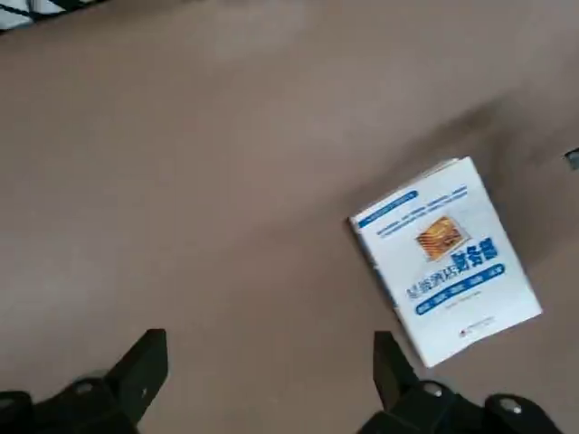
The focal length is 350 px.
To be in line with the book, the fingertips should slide 193 millimetres to the right.
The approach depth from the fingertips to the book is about 308 millimetres.
